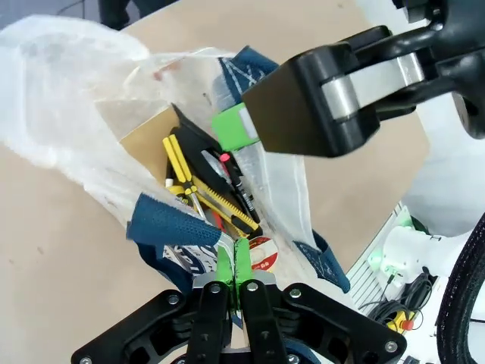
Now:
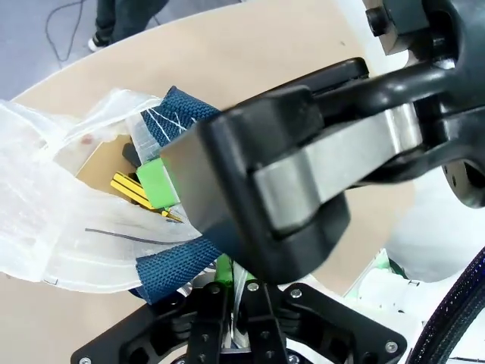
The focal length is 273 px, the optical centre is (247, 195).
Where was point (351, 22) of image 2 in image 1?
out of view
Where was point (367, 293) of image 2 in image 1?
[391, 250]
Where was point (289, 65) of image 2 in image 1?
[289, 31]
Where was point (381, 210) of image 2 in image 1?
[396, 164]
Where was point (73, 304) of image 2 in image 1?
[105, 270]
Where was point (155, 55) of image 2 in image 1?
[162, 36]
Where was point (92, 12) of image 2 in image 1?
[96, 8]
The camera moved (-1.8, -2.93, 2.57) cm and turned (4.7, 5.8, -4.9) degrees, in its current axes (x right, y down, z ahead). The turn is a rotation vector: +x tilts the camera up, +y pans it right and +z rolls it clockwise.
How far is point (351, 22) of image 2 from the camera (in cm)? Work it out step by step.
Match in image 1: out of view, so can't triangulate
Depth ≈ 56.0 cm
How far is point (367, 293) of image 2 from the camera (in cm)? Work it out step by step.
Match in image 1: (391, 250)
Lens distortion: too large to triangulate
Depth ≈ 69.3 cm
